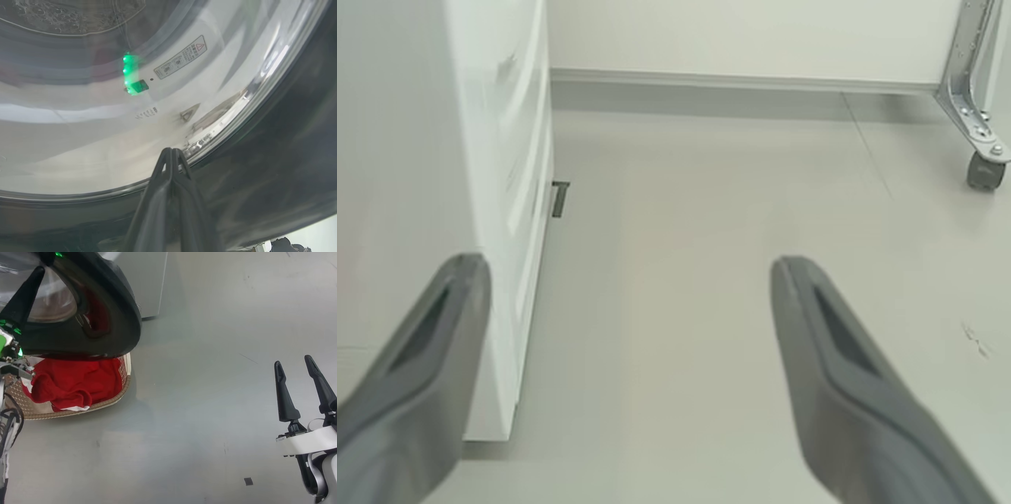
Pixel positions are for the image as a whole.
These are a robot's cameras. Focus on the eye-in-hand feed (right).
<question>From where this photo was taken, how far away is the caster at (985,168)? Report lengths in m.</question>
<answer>0.907 m</answer>
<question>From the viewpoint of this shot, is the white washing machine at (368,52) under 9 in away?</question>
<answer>No</answer>
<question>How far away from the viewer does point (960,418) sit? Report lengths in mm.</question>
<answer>632 mm</answer>
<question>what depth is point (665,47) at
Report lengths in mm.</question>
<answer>952 mm</answer>
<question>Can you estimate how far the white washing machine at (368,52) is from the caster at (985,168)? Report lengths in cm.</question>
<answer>77.5 cm</answer>
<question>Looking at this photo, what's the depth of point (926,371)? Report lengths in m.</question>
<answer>0.671 m</answer>
